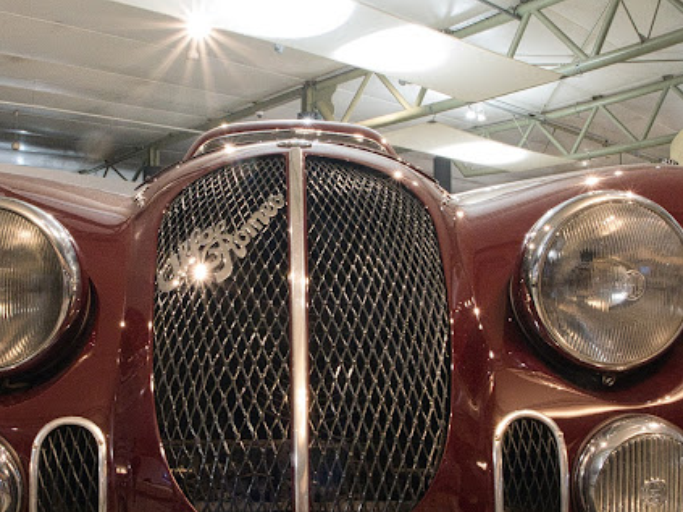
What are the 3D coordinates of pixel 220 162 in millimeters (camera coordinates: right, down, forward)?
(-236, -181, 1420)

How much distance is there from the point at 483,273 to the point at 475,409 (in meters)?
0.26

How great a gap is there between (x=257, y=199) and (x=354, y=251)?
195 millimetres

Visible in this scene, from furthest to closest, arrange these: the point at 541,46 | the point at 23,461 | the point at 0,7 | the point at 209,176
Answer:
the point at 541,46, the point at 0,7, the point at 209,176, the point at 23,461

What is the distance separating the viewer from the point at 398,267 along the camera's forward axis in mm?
1228

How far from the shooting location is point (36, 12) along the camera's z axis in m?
7.05

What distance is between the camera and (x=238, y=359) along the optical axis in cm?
107

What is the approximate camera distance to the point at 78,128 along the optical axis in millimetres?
11169

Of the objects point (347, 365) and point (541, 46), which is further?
point (541, 46)

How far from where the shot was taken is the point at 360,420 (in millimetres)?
1051

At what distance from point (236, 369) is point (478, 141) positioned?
872 centimetres

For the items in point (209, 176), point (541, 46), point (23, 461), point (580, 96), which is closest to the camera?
point (23, 461)

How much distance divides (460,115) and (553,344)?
407 inches

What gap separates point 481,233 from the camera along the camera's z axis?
1.32 meters

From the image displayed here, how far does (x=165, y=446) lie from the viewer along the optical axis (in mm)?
1012

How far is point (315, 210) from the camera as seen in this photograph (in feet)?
4.16

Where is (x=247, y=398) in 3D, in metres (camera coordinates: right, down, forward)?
(-0.14, 0.21, 1.05)

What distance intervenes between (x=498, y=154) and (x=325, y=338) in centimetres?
920

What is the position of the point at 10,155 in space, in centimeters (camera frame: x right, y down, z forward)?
(-580, -176, 1255)

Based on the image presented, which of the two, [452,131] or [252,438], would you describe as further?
[452,131]

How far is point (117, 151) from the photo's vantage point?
41.6ft

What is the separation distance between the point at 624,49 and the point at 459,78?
63.6 inches

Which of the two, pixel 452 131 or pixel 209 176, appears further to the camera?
pixel 452 131
